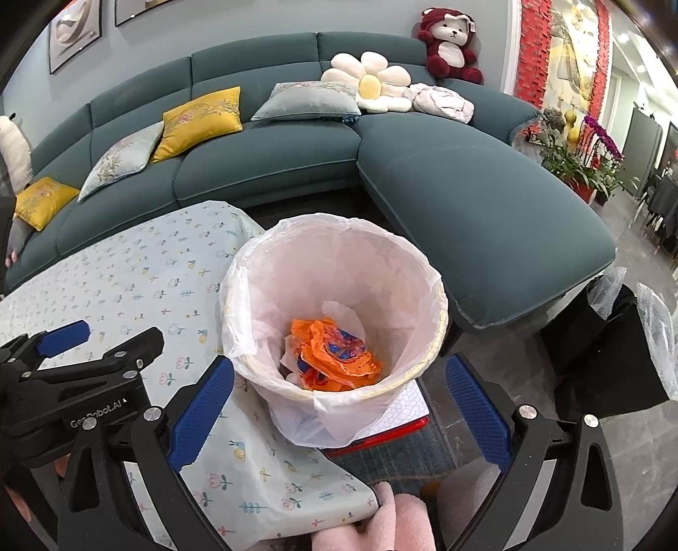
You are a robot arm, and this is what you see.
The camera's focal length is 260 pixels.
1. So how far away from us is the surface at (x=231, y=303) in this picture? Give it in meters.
0.268 meters from the camera.
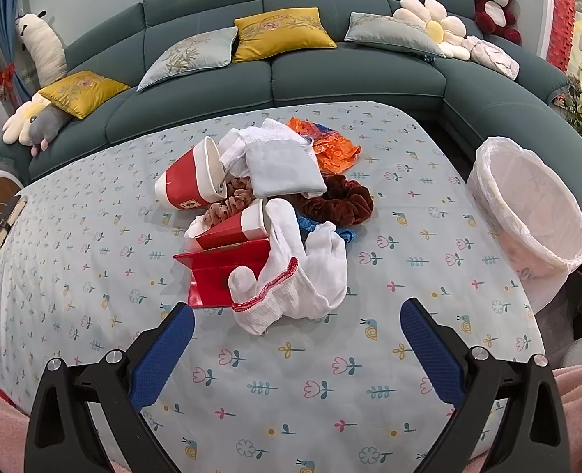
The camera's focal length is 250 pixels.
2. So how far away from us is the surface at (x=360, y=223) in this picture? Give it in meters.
0.272 meters from the camera.
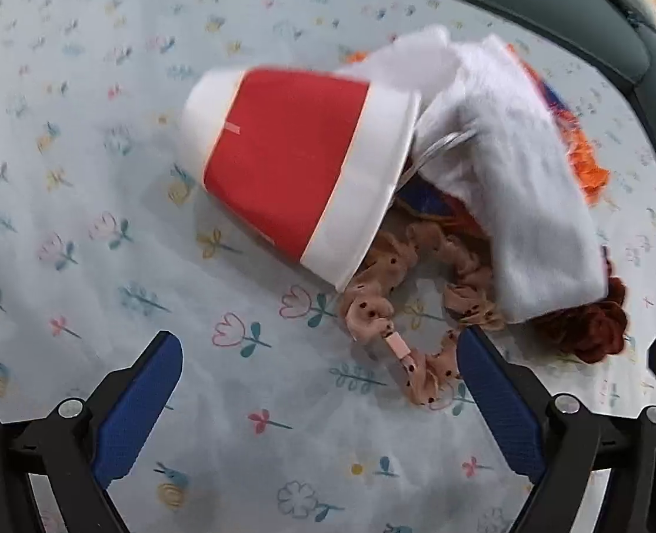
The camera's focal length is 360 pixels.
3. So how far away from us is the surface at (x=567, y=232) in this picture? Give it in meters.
0.122 meters from the camera.
